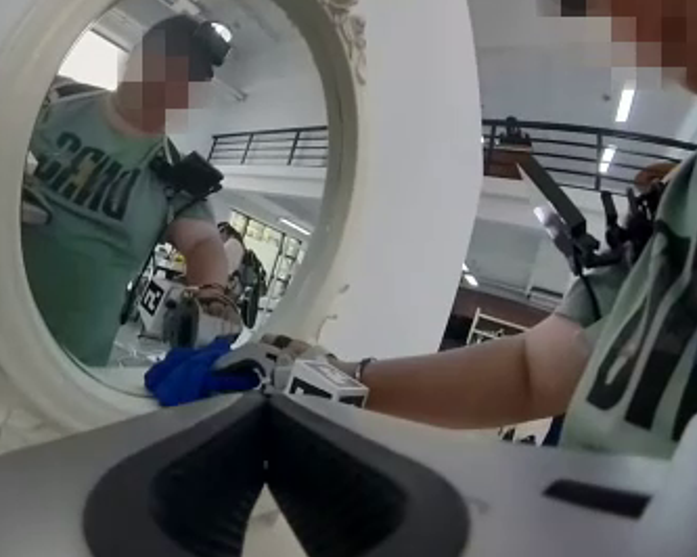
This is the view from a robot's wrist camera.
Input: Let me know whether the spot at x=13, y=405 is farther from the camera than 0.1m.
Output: Yes
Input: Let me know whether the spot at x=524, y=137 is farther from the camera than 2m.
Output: Yes
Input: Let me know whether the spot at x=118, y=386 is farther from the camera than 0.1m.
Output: Yes
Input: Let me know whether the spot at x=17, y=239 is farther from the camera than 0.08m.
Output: Yes
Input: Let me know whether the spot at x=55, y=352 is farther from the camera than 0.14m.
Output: Yes
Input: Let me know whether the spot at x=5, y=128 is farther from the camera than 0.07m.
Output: Yes
